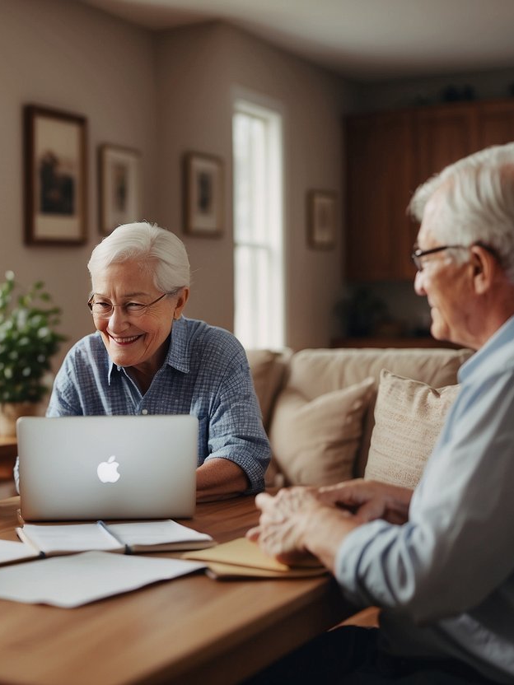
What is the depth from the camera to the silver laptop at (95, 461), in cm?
179.2
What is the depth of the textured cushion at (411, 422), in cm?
275.8
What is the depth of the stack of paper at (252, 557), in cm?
147.1
